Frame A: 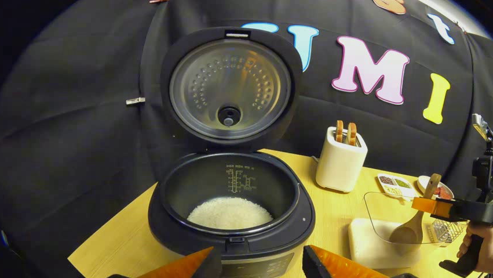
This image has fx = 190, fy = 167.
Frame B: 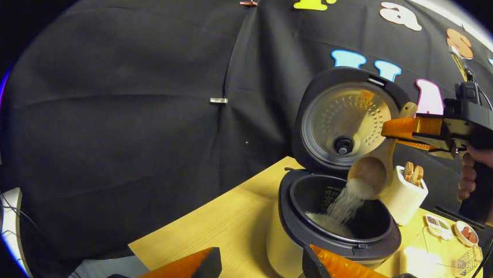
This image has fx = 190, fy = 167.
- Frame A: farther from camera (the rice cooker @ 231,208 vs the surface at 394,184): The surface at 394,184
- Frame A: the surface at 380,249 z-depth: 21.3 cm
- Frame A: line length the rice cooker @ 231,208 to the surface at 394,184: 58.0 cm
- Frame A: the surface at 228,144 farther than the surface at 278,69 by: 7.1 cm
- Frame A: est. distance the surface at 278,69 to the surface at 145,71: 82.8 cm
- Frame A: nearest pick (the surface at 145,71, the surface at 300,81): The surface at 300,81
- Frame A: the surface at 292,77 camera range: 27.5 cm
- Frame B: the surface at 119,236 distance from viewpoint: 56.0 cm
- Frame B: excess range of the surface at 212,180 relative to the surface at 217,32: 25.7 cm
